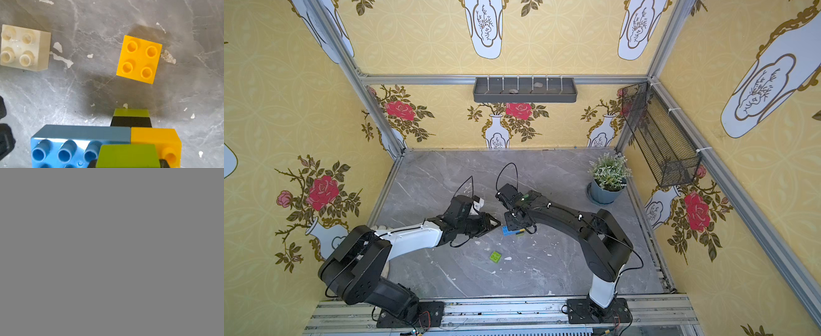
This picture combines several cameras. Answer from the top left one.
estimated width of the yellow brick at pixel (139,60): 0.031 m.
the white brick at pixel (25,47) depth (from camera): 0.138 m.
